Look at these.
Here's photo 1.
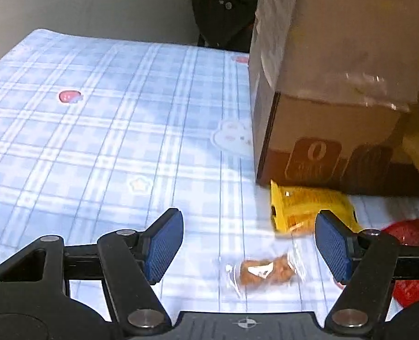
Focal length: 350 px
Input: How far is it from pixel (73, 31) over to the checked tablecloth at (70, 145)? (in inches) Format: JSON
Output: {"estimate_in": 34.3}
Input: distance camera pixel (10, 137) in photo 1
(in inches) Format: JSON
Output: {"estimate_in": 11.0}
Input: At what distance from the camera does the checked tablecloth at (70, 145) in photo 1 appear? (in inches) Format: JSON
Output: {"estimate_in": 11.1}
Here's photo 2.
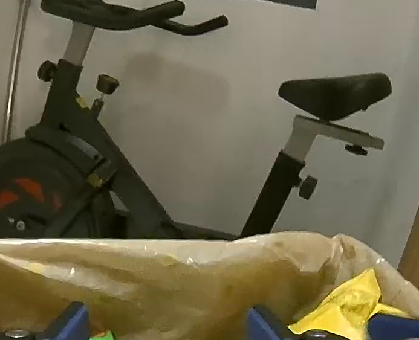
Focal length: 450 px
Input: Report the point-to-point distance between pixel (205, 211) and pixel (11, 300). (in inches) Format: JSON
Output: {"estimate_in": 45.4}
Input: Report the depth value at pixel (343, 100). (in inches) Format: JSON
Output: {"estimate_in": 35.9}
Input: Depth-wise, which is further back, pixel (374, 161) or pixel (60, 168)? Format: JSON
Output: {"estimate": "pixel (374, 161)"}
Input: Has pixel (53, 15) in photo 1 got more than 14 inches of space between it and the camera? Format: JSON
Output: {"estimate": true}
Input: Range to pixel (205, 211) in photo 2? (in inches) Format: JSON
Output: {"estimate_in": 56.5}
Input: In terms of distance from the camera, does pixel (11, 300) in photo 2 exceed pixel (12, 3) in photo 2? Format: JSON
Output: {"estimate": false}
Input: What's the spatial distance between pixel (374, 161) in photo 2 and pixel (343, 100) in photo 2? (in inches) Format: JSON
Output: {"estimate_in": 17.0}
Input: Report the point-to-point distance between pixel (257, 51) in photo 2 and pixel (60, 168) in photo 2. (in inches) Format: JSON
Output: {"estimate_in": 26.2}
